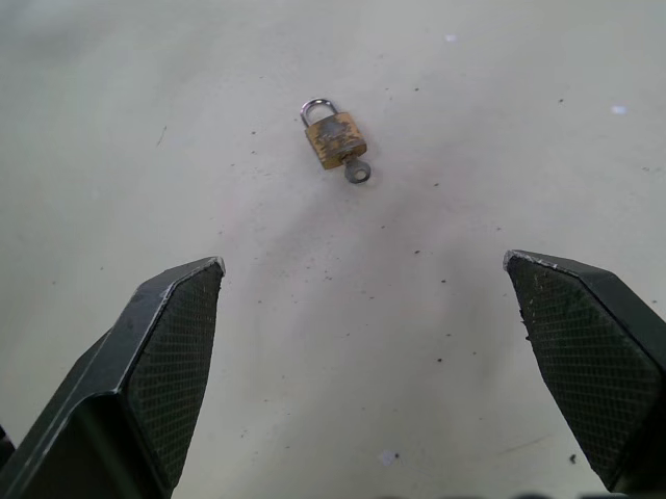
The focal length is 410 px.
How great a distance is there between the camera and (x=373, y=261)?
170mm

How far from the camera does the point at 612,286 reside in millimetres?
72

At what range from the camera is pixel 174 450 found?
0.221ft

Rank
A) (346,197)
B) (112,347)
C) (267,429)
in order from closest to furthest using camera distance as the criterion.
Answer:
(112,347) < (267,429) < (346,197)

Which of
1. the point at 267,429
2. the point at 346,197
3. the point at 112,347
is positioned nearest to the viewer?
the point at 112,347

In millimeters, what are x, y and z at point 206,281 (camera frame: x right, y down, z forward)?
(-26, 7, 89)

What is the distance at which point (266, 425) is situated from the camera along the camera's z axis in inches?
5.48

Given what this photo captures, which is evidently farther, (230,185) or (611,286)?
(230,185)

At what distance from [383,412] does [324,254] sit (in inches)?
2.68

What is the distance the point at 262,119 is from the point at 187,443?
17.8 cm

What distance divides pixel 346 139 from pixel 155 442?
15.6cm

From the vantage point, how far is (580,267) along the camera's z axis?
0.080 meters

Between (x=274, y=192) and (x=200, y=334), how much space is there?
0.120m

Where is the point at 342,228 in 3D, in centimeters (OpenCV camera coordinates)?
(0.7, -0.9, 18.0)

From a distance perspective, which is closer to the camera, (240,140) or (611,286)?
(611,286)

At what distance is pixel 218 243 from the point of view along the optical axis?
0.616ft

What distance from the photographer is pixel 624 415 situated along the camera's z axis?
63 mm

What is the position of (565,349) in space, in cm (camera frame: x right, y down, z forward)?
(4.6, 2.0, 7.8)

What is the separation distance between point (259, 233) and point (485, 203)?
99 mm

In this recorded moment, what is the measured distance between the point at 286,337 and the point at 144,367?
100mm

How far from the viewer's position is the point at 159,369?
0.065 m

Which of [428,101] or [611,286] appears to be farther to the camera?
[428,101]

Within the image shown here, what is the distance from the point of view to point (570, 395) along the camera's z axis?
76 millimetres
